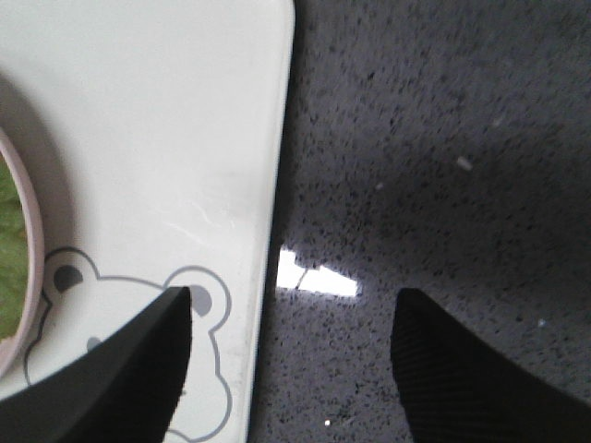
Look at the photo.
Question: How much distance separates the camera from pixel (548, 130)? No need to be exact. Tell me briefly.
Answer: 194 millimeters or so.

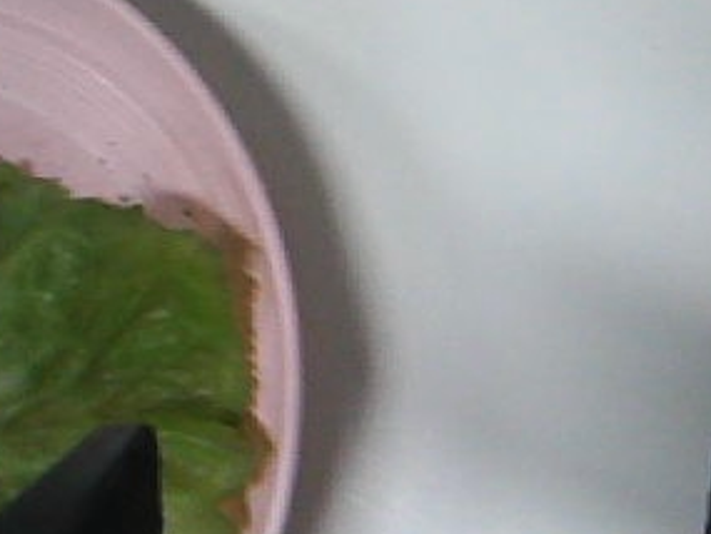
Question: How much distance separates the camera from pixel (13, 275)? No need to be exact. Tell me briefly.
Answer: 248 millimeters or so.

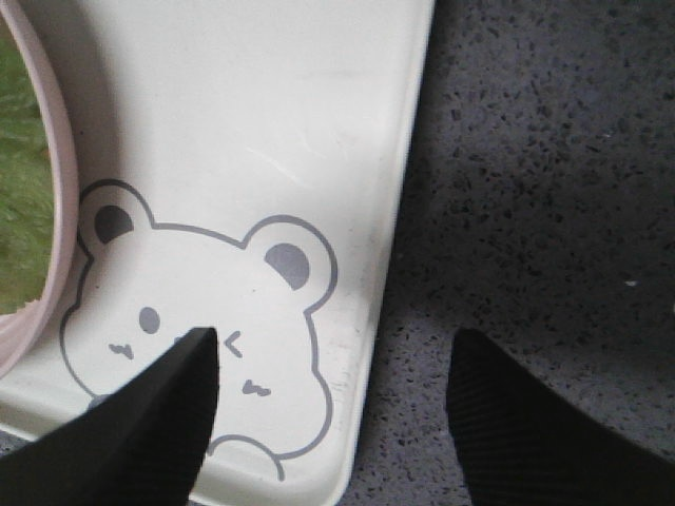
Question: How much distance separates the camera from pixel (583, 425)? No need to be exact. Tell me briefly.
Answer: 79 millimeters or so.

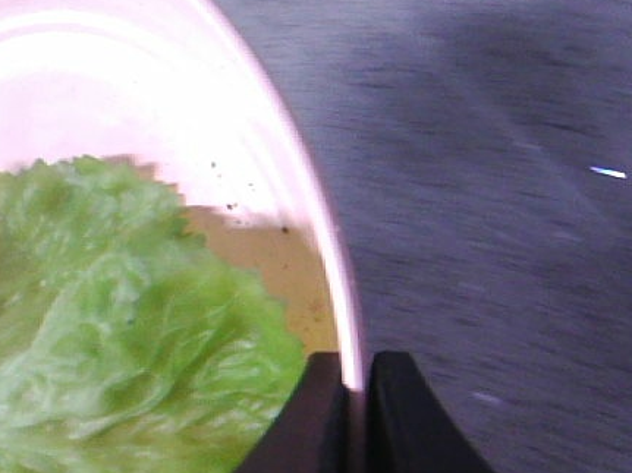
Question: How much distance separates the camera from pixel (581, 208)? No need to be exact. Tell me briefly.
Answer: 252 millimeters or so.

